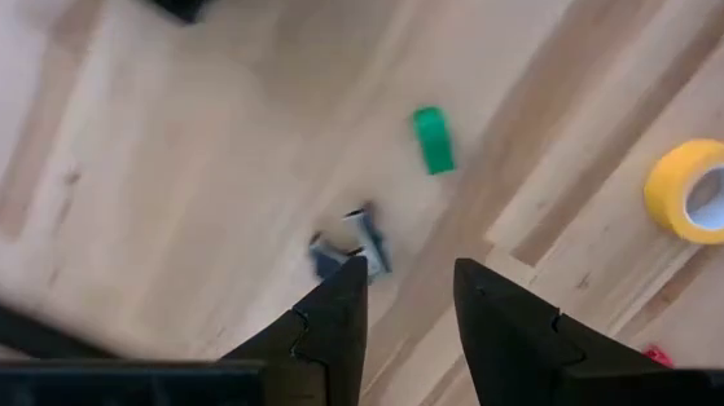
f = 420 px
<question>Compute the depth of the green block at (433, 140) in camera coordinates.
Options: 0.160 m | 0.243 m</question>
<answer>0.243 m</answer>
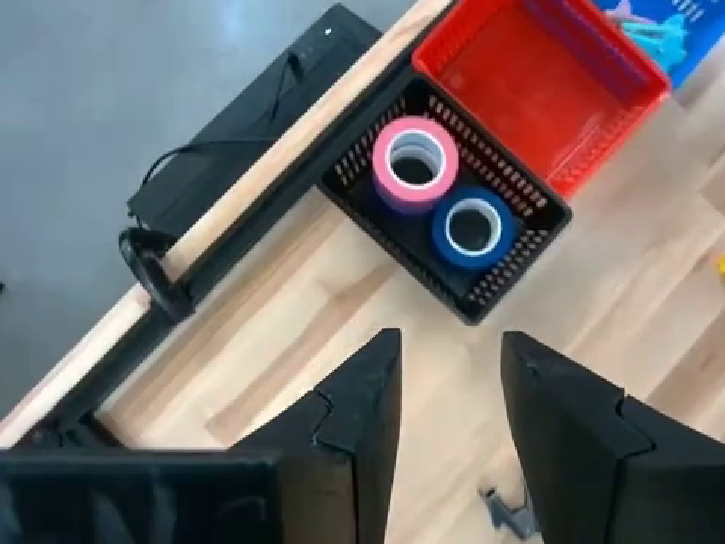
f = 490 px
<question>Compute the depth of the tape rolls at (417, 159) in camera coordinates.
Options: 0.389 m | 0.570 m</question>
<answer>0.389 m</answer>
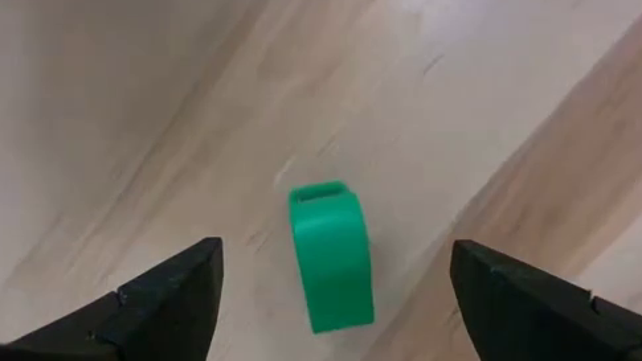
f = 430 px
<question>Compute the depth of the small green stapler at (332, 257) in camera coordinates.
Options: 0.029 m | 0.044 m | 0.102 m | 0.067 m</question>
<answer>0.102 m</answer>
